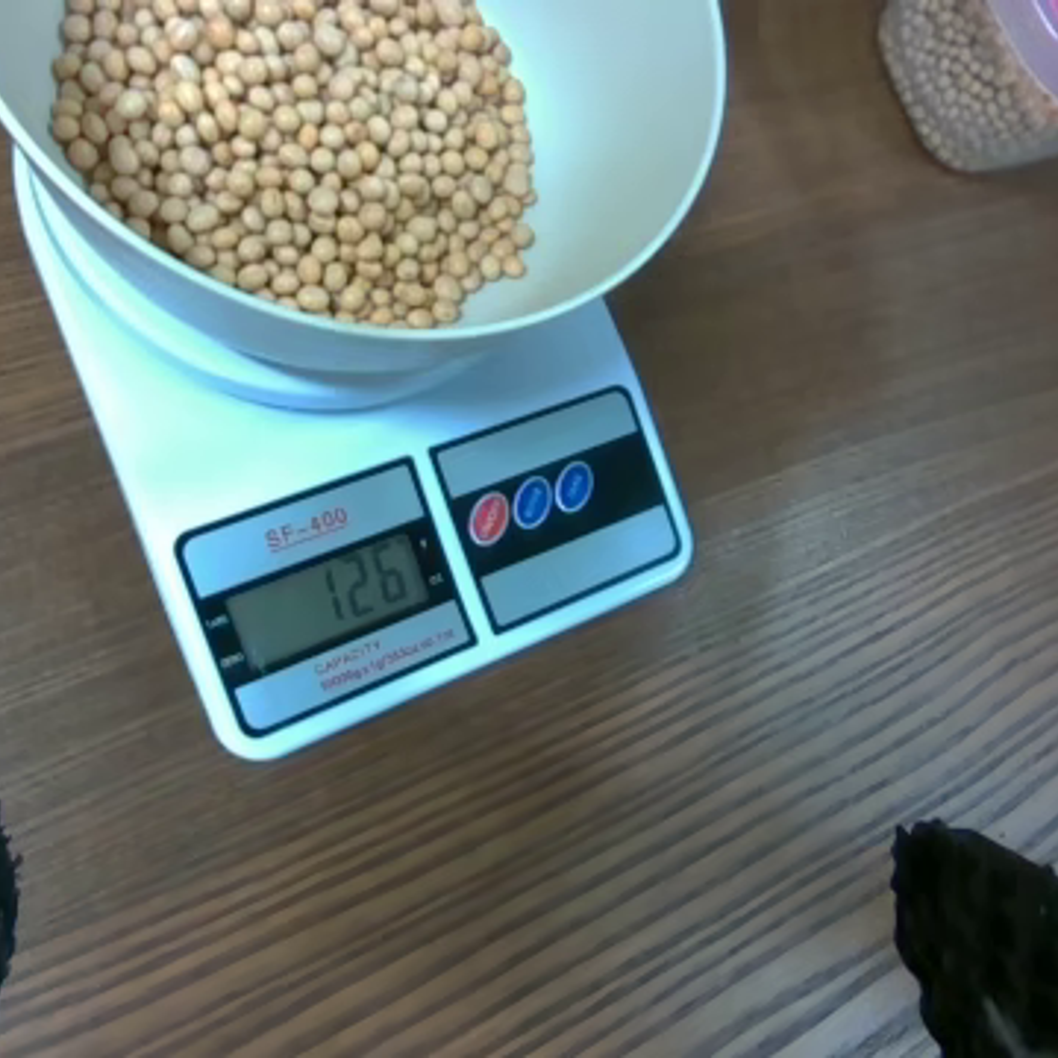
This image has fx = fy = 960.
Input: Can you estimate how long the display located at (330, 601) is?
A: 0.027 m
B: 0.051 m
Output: B
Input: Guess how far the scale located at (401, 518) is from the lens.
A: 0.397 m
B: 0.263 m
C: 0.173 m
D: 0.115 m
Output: B
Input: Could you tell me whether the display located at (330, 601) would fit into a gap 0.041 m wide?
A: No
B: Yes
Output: B
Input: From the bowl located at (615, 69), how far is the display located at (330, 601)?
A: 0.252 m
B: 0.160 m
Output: B
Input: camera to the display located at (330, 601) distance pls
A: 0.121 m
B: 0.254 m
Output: B
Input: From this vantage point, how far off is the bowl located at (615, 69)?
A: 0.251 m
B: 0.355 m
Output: A
